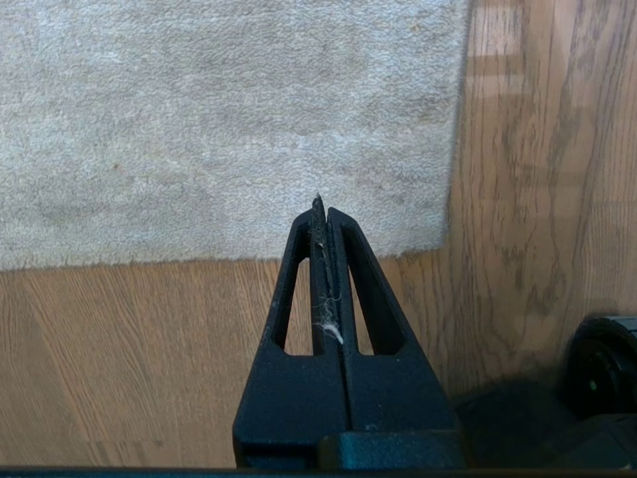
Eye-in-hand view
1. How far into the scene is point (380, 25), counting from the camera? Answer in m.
Approx. 0.385 meters
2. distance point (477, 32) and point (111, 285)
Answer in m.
Approx. 0.466 meters
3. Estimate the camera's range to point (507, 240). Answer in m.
Approx. 0.485 meters
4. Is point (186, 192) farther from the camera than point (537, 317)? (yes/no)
No
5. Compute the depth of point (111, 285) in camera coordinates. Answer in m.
Approx. 0.493 meters
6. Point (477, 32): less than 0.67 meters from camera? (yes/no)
Yes
